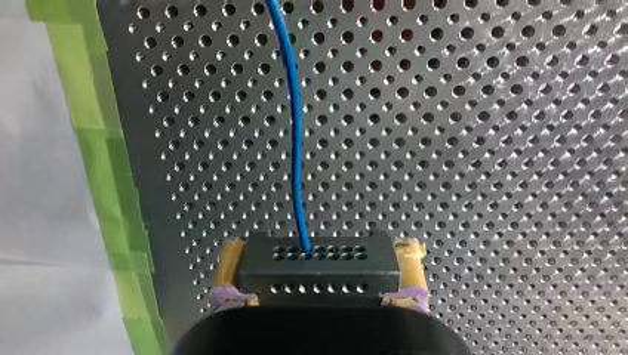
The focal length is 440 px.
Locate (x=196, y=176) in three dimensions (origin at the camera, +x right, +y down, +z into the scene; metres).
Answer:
(-0.101, -0.011, 0.378)

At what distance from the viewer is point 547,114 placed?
0.32 metres

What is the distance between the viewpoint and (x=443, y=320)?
1.464 feet

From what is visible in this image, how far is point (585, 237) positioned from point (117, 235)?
0.42 m

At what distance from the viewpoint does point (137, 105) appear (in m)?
0.34

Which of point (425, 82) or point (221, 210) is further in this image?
point (221, 210)

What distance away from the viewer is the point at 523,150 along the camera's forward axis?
345mm

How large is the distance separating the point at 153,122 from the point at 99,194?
9.3 centimetres

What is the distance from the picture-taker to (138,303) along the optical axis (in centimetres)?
46.1

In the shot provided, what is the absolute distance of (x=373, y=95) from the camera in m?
0.34

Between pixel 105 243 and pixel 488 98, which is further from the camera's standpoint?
pixel 105 243

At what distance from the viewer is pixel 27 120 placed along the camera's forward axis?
1.108 ft

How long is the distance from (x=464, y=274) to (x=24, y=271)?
42.0cm

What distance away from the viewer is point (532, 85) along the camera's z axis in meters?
0.31

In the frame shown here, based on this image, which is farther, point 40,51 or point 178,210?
point 178,210

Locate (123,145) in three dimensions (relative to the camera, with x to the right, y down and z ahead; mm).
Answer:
(-156, -36, 363)

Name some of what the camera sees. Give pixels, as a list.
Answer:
- blue cable (295, 133)
- black connector (314, 269)

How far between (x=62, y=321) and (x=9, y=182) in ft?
0.60
